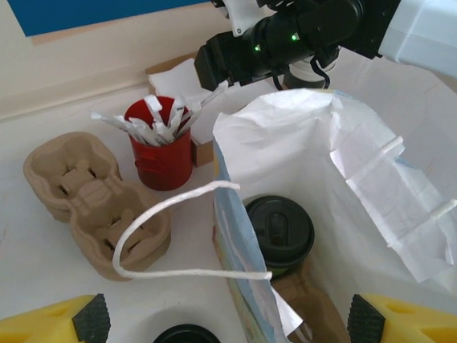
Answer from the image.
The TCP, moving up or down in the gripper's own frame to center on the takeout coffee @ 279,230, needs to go 12 cm down.
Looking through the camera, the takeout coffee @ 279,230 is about 35 cm away.
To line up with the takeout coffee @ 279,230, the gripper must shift right.
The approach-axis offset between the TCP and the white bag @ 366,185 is 17 cm.
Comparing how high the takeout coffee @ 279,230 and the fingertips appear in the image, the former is higher.
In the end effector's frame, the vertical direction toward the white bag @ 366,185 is down.
